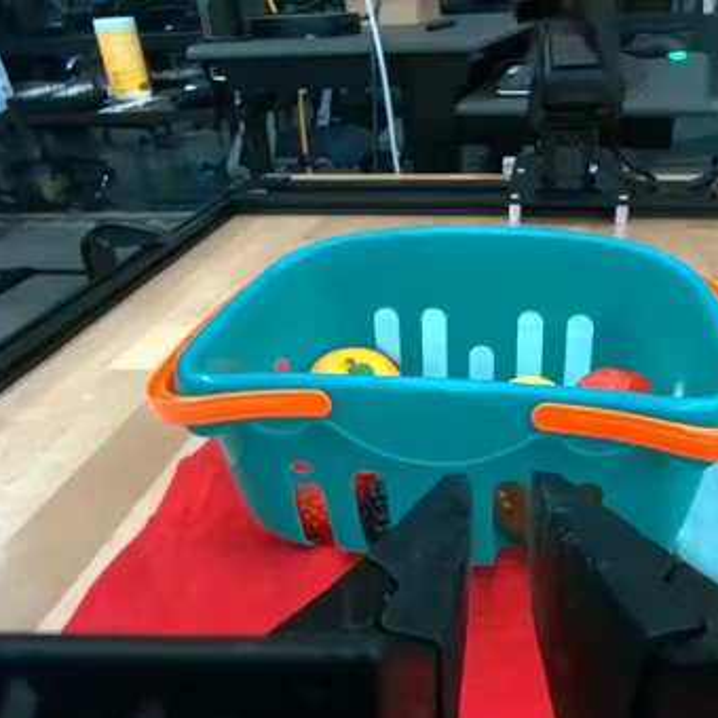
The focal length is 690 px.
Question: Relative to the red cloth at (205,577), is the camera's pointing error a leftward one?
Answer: No

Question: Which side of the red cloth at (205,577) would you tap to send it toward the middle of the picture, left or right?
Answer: Left

